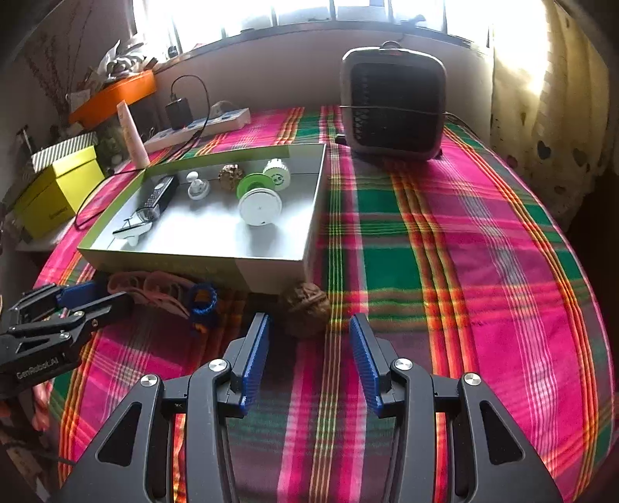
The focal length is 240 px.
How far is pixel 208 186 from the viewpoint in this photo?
0.23 m

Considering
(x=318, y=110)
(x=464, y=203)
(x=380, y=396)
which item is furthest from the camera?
(x=318, y=110)

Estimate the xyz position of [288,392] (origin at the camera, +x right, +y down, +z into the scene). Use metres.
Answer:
(-0.010, 0.069, 0.109)

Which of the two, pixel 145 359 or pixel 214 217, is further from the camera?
pixel 214 217

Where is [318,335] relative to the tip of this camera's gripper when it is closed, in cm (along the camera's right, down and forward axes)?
(0.5, 0.6, 0.0)

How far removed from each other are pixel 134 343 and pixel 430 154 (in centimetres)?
33.2

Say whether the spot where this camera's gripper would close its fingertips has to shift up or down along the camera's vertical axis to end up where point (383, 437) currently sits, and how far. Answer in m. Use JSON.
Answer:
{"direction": "down", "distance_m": 0.050}

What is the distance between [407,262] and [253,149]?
0.595ft

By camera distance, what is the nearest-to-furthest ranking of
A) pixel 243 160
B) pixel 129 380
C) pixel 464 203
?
1. pixel 129 380
2. pixel 464 203
3. pixel 243 160

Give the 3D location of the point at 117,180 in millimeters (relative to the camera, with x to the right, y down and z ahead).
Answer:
(-384, -159, 348)

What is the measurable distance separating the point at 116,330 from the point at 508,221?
0.36 meters

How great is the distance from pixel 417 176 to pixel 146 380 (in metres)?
0.27

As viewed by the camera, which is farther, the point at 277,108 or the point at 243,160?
the point at 277,108

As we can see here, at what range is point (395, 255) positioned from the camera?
0.16m

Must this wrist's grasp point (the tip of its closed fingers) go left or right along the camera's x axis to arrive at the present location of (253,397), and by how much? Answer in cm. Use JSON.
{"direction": "left", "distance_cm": 2.1}

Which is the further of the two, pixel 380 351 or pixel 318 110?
pixel 318 110

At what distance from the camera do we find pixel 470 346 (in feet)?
0.36

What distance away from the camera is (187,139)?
15.61 inches

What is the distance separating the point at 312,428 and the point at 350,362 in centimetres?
4.1

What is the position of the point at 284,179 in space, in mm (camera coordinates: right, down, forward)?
(-22, -74, 211)

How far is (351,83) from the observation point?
0.19m

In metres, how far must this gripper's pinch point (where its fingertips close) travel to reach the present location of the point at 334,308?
0.02

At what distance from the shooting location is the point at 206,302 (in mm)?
128

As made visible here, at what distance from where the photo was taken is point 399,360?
0.08 m

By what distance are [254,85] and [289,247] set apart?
536 mm

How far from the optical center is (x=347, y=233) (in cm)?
17.7

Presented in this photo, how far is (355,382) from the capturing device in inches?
4.30
